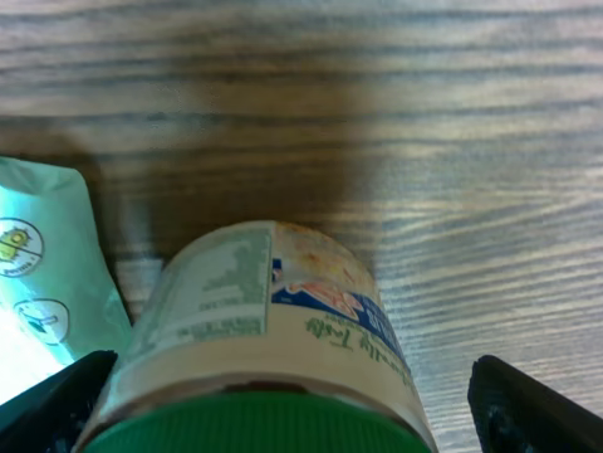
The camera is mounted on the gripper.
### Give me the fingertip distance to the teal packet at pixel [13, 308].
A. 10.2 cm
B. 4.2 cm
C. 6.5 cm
C

